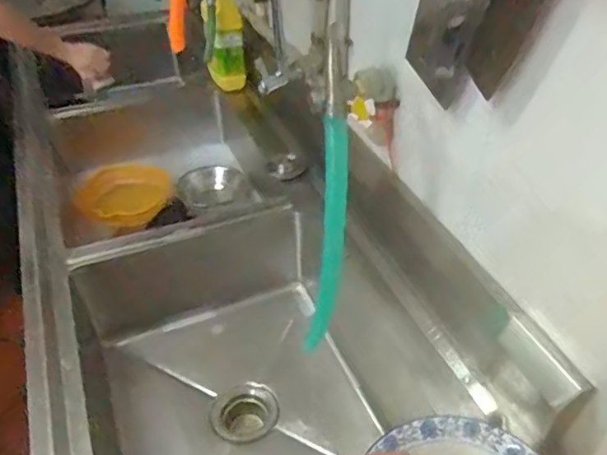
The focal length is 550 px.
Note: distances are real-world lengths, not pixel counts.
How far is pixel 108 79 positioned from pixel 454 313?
43.88 inches

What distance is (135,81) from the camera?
1692 mm

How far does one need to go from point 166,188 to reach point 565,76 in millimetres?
944

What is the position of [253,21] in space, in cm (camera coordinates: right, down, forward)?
(-11.2, -46.4, 131.9)

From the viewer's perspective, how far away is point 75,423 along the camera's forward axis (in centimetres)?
82.3

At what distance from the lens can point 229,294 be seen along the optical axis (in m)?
1.06

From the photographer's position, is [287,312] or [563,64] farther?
[287,312]

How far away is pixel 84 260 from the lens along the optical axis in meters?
0.91

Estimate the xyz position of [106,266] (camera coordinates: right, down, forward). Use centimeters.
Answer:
(-32.9, 6.9, 94.3)

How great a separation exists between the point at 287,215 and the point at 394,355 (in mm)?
323

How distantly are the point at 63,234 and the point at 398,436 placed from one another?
0.86 metres

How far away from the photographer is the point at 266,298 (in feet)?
3.54

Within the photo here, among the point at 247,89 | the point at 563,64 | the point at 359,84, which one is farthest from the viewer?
the point at 247,89

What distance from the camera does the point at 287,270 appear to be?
3.527 feet

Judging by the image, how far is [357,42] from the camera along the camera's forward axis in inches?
35.86

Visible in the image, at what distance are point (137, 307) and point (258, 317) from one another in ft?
0.74

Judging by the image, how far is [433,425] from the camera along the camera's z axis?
58.9cm

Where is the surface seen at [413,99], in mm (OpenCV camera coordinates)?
(155, -176, 785)

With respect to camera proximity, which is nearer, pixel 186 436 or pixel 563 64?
pixel 563 64

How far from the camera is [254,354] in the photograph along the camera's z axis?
3.503 feet

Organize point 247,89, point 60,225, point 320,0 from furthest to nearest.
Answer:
point 247,89, point 60,225, point 320,0

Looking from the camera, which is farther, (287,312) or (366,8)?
(287,312)

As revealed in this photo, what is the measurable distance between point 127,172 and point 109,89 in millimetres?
383
